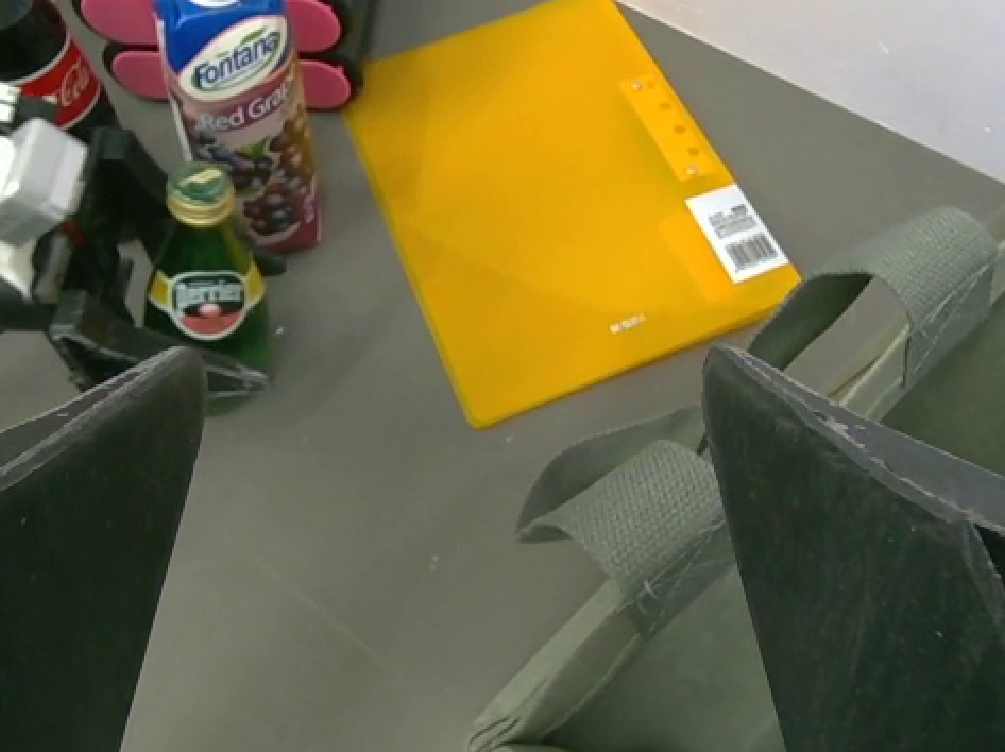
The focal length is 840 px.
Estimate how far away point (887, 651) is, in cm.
8.6
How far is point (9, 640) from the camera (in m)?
0.085
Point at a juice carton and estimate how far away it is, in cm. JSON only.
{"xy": [234, 83], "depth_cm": 43.4}
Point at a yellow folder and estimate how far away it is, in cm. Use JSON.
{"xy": [581, 238], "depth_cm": 58.3}
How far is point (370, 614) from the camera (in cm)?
46.8
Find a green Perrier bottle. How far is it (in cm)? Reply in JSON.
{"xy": [207, 289], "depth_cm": 40.4}
